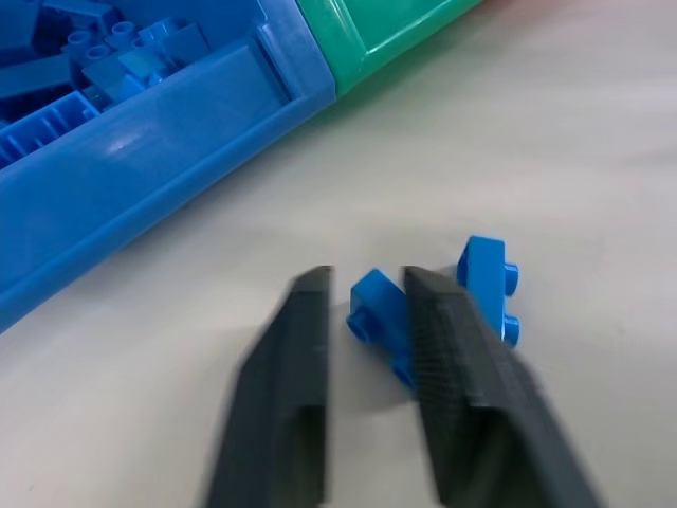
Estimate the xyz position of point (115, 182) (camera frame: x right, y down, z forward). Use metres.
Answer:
(-0.053, -0.017, 0.098)

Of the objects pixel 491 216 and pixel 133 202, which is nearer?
pixel 133 202

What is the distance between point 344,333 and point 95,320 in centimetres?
7.5

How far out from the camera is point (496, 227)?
129mm

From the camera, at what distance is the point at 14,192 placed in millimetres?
90

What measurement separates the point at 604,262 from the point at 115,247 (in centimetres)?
13.3

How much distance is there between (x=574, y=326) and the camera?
0.109 meters

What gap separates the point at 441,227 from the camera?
131mm

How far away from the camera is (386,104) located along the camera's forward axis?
0.164 m

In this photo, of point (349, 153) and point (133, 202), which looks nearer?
point (133, 202)

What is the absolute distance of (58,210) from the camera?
3.69 inches

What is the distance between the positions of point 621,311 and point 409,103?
10.4 centimetres

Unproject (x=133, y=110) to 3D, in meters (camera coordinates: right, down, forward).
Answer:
(-0.049, -0.035, 0.099)

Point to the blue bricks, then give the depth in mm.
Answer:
[384,318], 99 mm

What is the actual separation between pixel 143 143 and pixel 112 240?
25 mm

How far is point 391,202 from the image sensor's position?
0.453ft

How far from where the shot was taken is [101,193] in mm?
97
